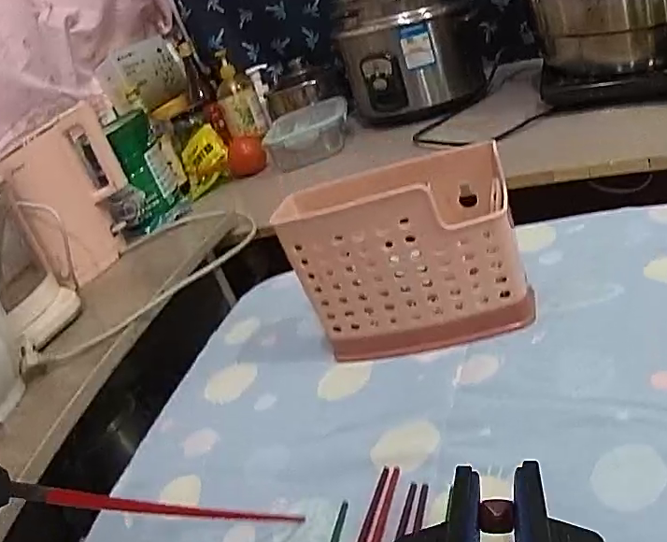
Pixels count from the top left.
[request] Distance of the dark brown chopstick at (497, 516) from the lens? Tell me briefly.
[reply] Maybe 11.3 cm.
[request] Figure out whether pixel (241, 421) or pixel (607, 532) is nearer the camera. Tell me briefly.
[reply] Pixel (607, 532), by the look of it.
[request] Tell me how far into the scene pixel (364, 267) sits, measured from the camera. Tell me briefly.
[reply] 47.0 cm.
